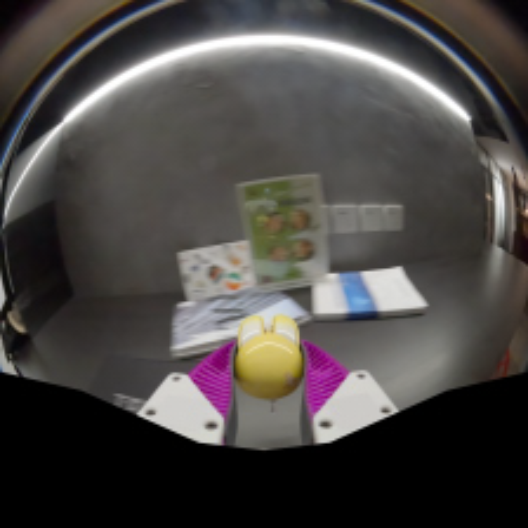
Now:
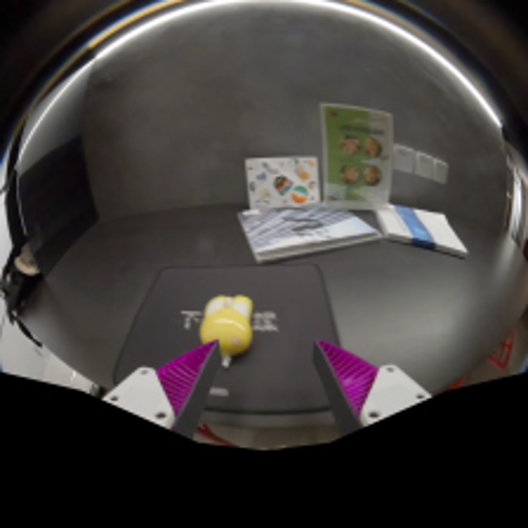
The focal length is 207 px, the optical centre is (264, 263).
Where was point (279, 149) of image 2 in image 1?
[210, 237]
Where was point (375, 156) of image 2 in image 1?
[304, 228]
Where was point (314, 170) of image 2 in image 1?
[247, 254]
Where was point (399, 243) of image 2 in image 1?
[333, 322]
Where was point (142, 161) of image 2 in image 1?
[100, 249]
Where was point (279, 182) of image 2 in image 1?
[212, 271]
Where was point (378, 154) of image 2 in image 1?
[307, 225]
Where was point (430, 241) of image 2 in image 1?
[371, 310]
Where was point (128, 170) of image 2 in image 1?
[91, 256]
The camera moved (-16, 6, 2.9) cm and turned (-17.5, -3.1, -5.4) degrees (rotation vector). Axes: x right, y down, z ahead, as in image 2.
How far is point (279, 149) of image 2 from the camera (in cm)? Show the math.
In image 1: (210, 237)
Lens distortion: too large to triangulate
Depth by eye ≈ 54.4 cm
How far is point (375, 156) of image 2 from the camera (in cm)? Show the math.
In image 1: (304, 228)
Lens distortion: too large to triangulate
Depth by eye ≈ 46.0 cm
